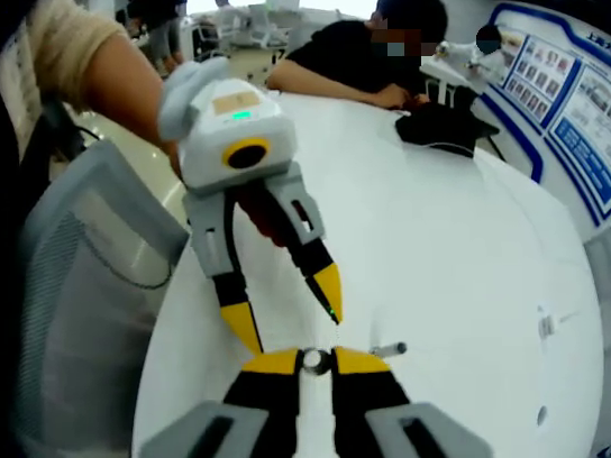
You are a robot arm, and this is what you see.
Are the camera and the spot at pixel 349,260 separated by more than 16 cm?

yes

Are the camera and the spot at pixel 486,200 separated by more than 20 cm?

yes

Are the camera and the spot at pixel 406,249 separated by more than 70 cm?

no

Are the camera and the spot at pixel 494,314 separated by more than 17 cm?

yes

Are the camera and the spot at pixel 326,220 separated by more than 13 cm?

yes

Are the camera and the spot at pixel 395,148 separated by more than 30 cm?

yes

